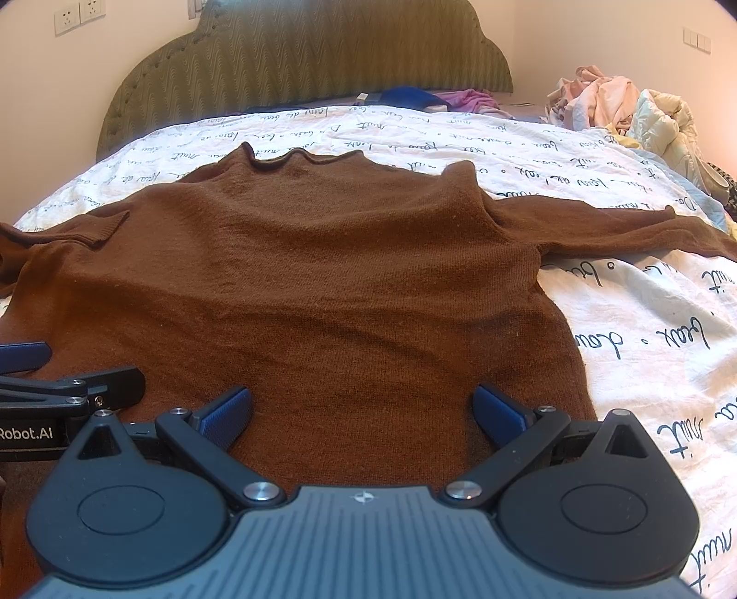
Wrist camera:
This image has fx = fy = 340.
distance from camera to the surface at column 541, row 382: 13.4 centimetres
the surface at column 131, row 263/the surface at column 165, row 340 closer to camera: the surface at column 165, row 340
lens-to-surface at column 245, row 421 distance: 12.5 centimetres
